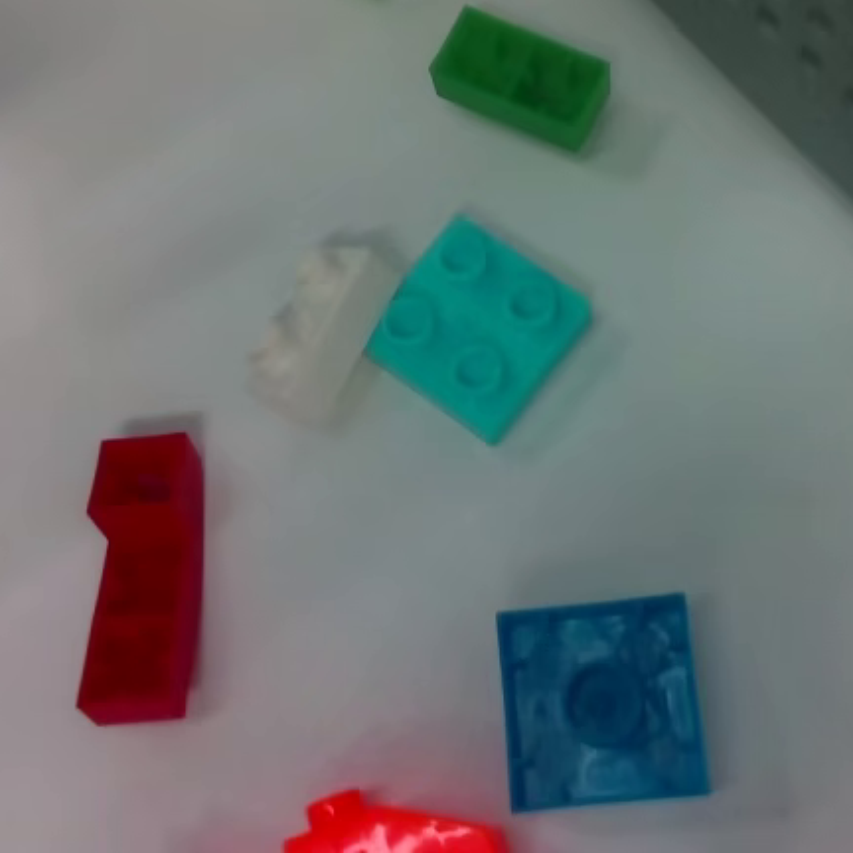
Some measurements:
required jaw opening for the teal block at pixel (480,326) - 3.3 centimetres
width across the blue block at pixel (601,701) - 3.2 centimetres
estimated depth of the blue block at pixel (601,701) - 19.4 centimetres
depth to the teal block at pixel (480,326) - 21.9 centimetres
